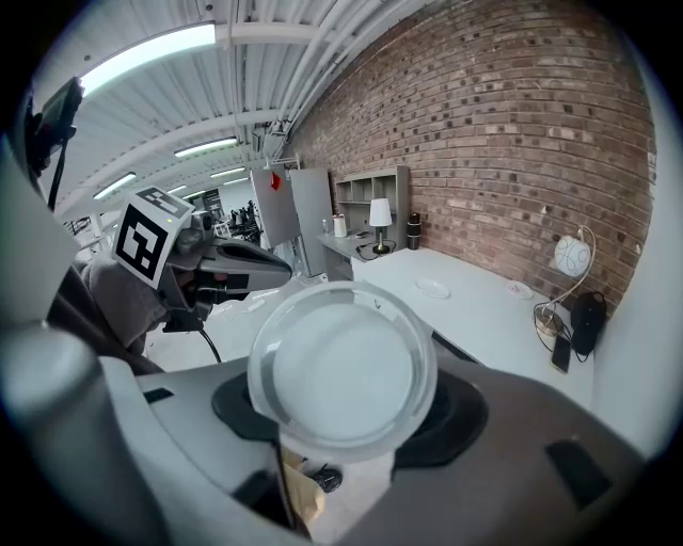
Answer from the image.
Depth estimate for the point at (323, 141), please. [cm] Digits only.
180

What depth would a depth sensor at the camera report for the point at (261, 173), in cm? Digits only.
137

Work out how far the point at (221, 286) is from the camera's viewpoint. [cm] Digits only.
16

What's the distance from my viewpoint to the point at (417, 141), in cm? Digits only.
84

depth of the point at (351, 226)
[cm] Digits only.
185

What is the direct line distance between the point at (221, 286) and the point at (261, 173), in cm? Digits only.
173

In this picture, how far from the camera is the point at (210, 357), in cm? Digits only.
116

